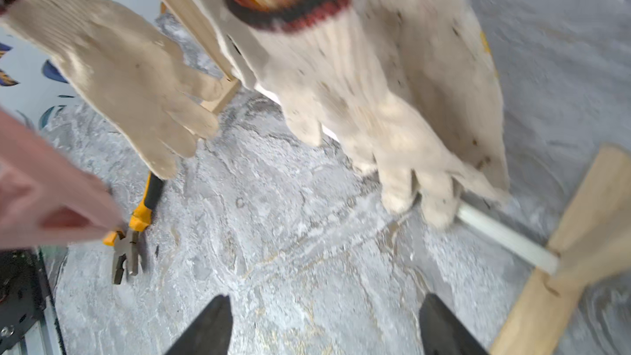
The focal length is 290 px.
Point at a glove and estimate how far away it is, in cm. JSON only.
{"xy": [124, 66], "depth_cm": 28.7}
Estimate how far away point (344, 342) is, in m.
0.256
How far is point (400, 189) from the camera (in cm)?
26.9
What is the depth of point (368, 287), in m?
0.269
